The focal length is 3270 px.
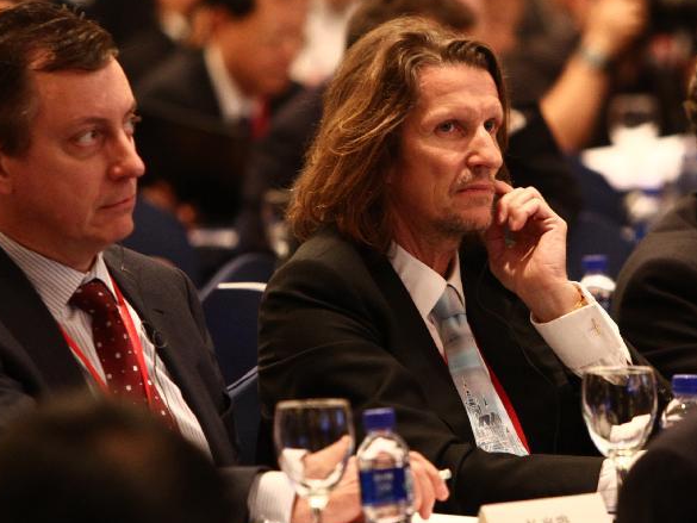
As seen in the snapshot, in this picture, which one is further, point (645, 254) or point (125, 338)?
point (645, 254)

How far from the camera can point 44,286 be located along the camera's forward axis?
19.4 ft

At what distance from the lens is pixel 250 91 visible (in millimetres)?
14599

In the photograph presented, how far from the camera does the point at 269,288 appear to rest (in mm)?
6437

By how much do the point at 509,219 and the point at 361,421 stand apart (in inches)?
80.8

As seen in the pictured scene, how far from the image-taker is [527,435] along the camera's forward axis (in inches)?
259

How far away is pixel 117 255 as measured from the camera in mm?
6523

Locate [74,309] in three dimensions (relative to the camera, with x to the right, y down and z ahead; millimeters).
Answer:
(-500, 87, 5965)

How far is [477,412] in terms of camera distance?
6.45 meters

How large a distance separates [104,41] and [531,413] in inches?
47.7

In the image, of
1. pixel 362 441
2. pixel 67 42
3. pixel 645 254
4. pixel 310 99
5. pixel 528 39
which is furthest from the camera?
pixel 528 39

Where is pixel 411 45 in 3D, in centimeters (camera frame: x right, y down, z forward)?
(13, -44, 669)

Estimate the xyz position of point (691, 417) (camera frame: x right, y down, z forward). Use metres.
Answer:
(0.45, 0.20, 4.24)

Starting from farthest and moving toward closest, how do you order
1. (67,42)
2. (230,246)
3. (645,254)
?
(230,246)
(645,254)
(67,42)

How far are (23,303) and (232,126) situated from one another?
821cm

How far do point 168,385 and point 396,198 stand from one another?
31.3 inches

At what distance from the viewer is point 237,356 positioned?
7.74 meters

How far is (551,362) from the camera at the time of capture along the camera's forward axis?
668 cm

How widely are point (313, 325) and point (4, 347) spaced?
0.84m

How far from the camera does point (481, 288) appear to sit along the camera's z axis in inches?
271

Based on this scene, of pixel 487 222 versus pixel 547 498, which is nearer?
pixel 547 498

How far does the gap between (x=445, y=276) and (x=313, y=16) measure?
1140cm

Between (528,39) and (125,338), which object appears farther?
(528,39)
